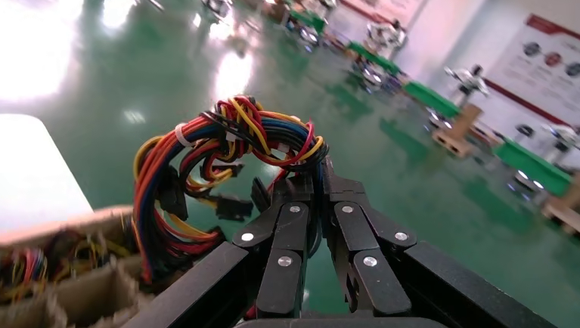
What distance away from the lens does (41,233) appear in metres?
0.491

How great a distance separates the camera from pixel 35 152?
0.941 m

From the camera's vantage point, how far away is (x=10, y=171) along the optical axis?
85.1cm

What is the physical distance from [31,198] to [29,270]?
0.474 meters

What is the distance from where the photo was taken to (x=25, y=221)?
76.3 cm

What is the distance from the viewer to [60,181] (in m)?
0.897

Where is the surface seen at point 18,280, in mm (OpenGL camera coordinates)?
(-367, -158, -445)

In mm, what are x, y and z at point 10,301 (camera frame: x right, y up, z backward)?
(-370, -183, -437)

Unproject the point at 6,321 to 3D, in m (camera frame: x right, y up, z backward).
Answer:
(-0.372, -0.207, -0.433)

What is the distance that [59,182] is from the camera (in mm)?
891

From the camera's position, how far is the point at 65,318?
449mm

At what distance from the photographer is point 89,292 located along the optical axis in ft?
1.714

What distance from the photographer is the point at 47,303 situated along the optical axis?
0.453 metres
